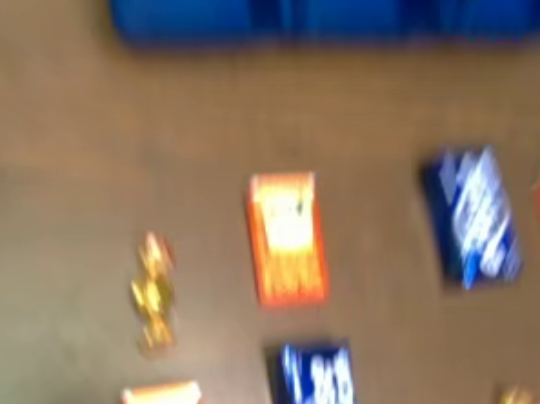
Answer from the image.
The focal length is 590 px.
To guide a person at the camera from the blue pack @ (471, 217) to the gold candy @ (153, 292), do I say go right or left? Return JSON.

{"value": "left"}

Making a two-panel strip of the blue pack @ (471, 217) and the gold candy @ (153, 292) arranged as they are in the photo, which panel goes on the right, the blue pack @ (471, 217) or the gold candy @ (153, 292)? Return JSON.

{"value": "the blue pack"}

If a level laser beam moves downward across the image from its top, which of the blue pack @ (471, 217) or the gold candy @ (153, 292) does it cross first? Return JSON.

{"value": "the blue pack"}

